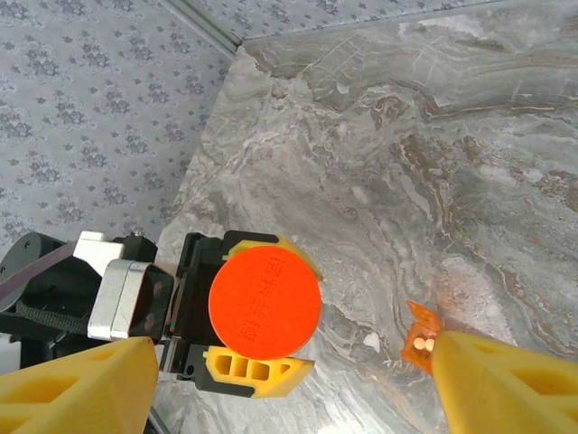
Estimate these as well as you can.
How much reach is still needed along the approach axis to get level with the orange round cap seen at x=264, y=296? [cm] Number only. 5.7
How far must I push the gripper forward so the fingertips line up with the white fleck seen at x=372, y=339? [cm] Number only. 22.8
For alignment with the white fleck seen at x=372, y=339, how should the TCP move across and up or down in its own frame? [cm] right by 9.2, then down by 21.9
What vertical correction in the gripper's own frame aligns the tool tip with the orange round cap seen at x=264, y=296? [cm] down by 2.6
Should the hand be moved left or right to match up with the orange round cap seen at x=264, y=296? left
